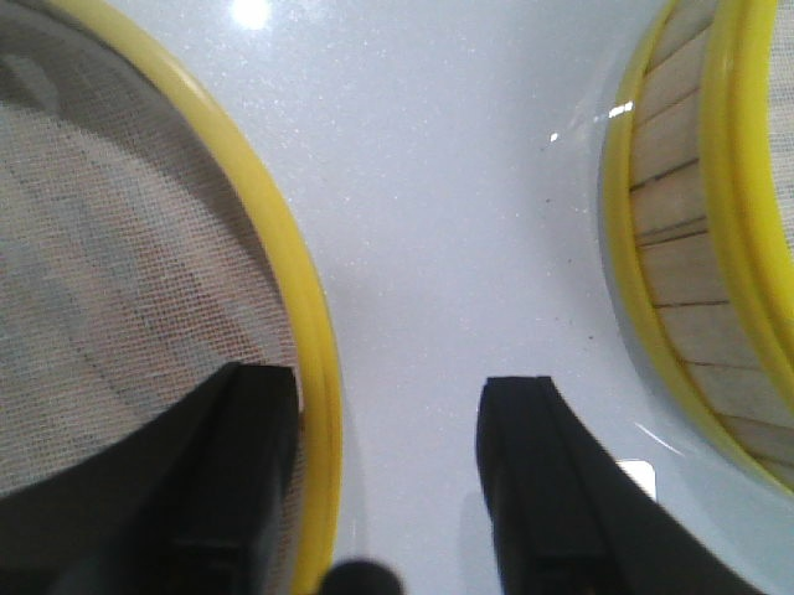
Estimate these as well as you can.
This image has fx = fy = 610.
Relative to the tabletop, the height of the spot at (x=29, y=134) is 3.0 cm.
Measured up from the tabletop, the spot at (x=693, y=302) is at 3.7 cm.
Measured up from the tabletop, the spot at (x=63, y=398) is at 3.0 cm.
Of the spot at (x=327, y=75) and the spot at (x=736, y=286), the spot at (x=736, y=286) is higher.
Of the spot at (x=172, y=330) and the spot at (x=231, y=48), the spot at (x=172, y=330) is higher.
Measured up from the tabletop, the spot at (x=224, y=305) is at 3.2 cm.
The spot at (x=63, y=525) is 11.7 cm above the tabletop.
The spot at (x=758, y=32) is 6.6 cm above the tabletop.
